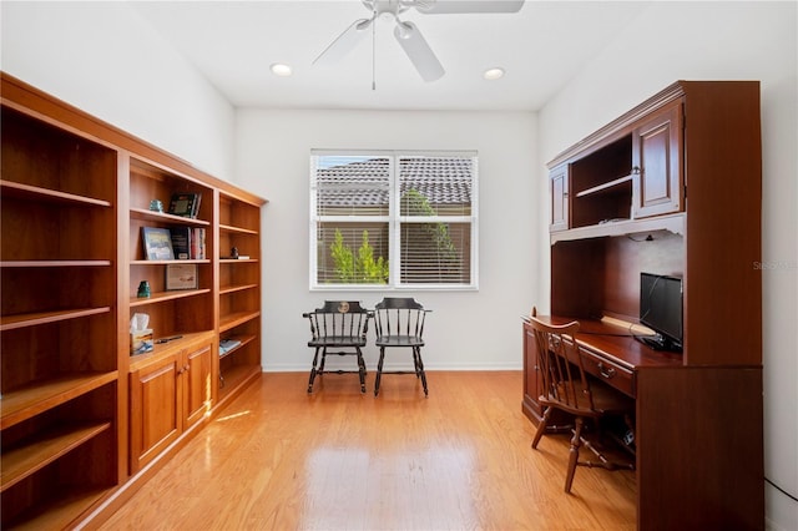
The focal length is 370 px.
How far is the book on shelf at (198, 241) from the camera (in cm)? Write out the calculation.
Endpoints: (198, 227), (198, 260)
Real size ≈ 24.6 cm
Size in pixels = 260 - 227 = 33 px
Depth = focal length · real size / size in pixels = 370 · 24.6 / 33 = 275.8 cm
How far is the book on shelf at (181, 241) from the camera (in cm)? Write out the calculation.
Endpoints: (179, 226), (182, 260)
Real size ≈ 24.9 cm
Size in pixels = √((182 - 179)² + (260 - 226)²) = 34 px
Depth = focal length · real size / size in pixels = 370 · 24.9 / 34 = 271.0 cm
